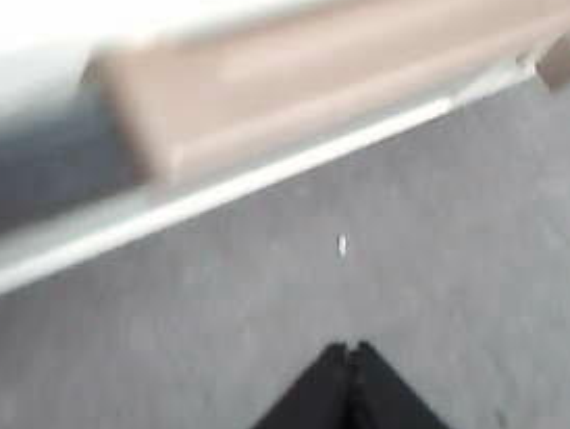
Estimate depth: the point at (558, 207).
A: 469 millimetres
B: 278 millimetres
=> A
Estimate depth: the point at (86, 384).
A: 73 millimetres
B: 348 millimetres
C: 160 millimetres
=> B
Estimate depth: the point at (148, 313).
A: 186 millimetres
B: 366 millimetres
=> B
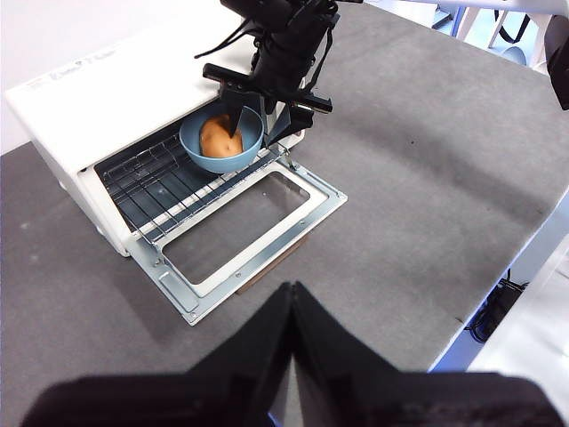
Estimate depth: the rack near (164, 182).
A: 1269 millimetres
B: 653 millimetres
C: 336 millimetres
=> B
Estimate depth: the potato near (219, 136).
A: 587 millimetres
B: 393 millimetres
C: 876 millimetres
D: 263 millimetres
=> A
Estimate depth: the door near (244, 232).
A: 341 millimetres
B: 630 millimetres
=> B
